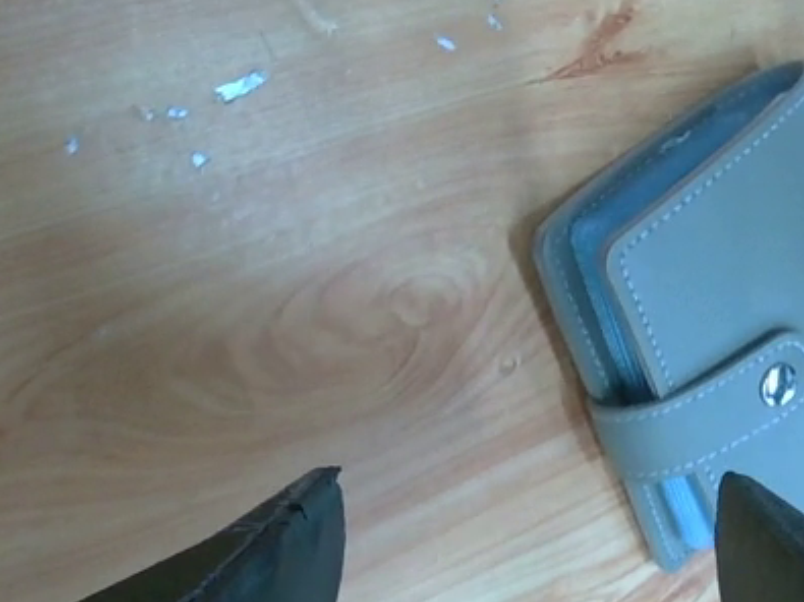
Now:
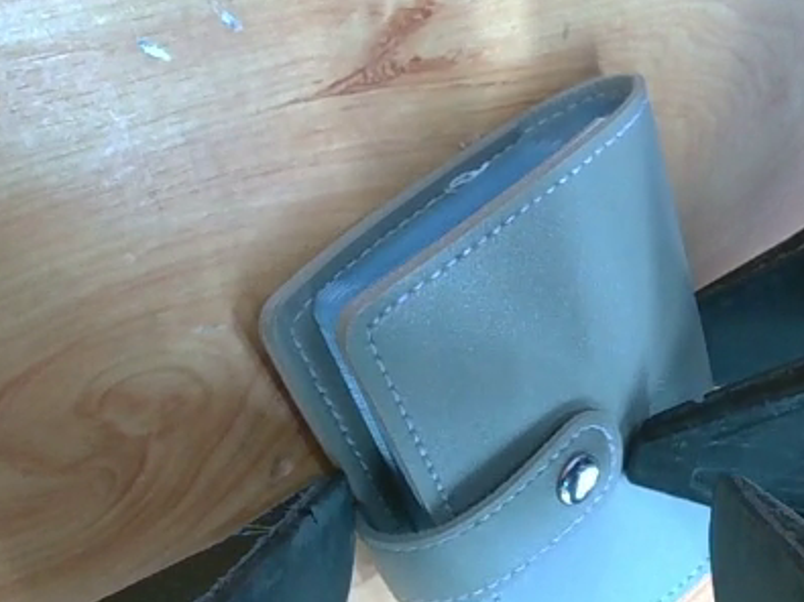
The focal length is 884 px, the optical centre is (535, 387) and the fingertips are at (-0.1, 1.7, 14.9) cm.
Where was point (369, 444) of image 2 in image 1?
[601, 342]
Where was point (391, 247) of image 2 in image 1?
[622, 193]
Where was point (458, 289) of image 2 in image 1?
[684, 228]
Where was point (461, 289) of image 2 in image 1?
[685, 228]
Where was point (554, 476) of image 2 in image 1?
[756, 380]
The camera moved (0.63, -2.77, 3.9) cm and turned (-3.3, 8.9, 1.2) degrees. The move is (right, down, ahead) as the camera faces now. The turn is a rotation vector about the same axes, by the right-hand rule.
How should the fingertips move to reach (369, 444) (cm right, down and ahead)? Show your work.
Match in image 1: (601, 342)
Lens distortion: small
With the camera's turn undone = (601, 342) rotated by (3.3, -8.9, -1.2) degrees = (462, 291)
Disparity in y = 291 - 444 = -153 px
Pixels from centre = 291 - 387 = -96 px
Depth = (focal length · move down - pixels from centre · move ahead) / disparity = (884 · (-2.77) - (-96) · 3.9) / (-153) = (-2448.68 - (-374.4)) / (-153) = -2074.28 / (-153) = 13.6 cm
Right of the camera = (x - centre x) · depth / focal length = (369 - 535) · 13.6 / 884 = -2.6 cm
Down from the camera = (y - centre y) · depth / focal length = (444 - 387) · 13.6 / 884 = 0.9 cm
Offset = (right, down, depth) - fingertips = (-2.6, 0.9, 13.6) - (-0.1, 1.7, 14.9) = (-2.5, -0.8, -1.3) cm
Between the fingers? maybe
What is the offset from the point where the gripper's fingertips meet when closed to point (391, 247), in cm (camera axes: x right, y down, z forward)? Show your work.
Match in image 1: (622, 193)
Lens distortion: small
With the camera's turn undone = (622, 193) rotated by (3.3, -8.9, -1.2) degrees = (480, 139)
Disparity in y = 139 - 247 = -108 px
Pixels from centre = 139 - 387 = -248 px
Depth = (focal length · move down - pixels from centre · move ahead) / disparity = (884 · (-2.77) - (-248) · 3.9) / (-108) = (-2448.68 - (-967.2)) / (-108) = -1481.48 / (-108) = 13.7 cm
Right of the camera = (x - centre x) · depth / focal length = (391 - 535) · 13.7 / 884 = -2.2 cm
Down from the camera = (y - centre y) · depth / focal length = (247 - 387) · 13.7 / 884 = -2.2 cm
Offset = (right, down, depth) - fingertips = (-2.2, -2.2, 13.7) - (-0.1, 1.7, 14.9) = (-2.1, -3.9, -1.2) cm
Between the fingers? no
